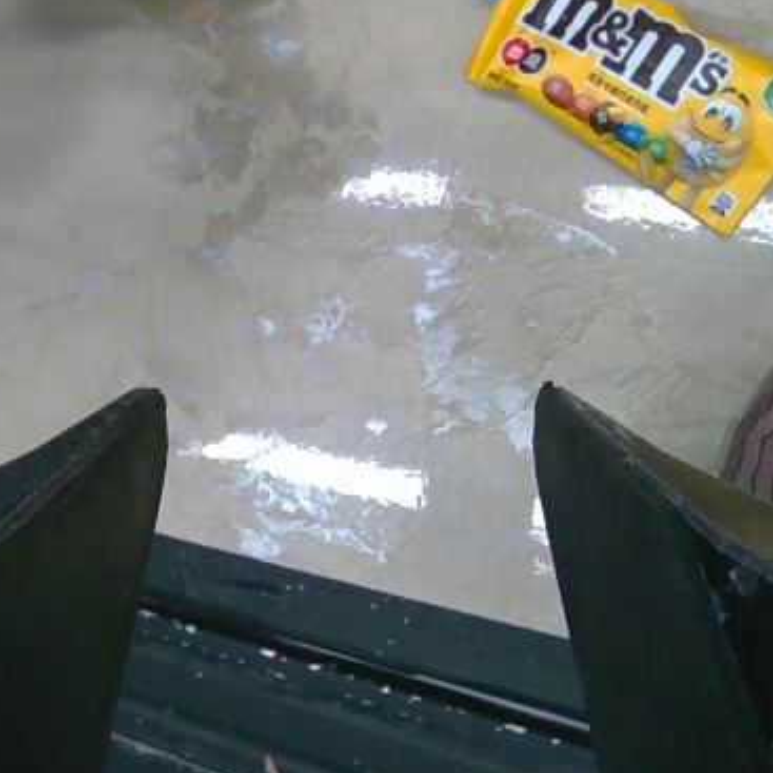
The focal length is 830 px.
Of the two upright gridlines in a rule-of-thirds overlay, which one, right or left, is more distant from the yellow packet seen at [704, 119]?

left

Suppose a robot must pull the yellow packet seen at [704, 119], not push it, so it ends up further off-centre in the image. Which side of the yellow packet seen at [704, 119] should the gripper hold, left or right?

right

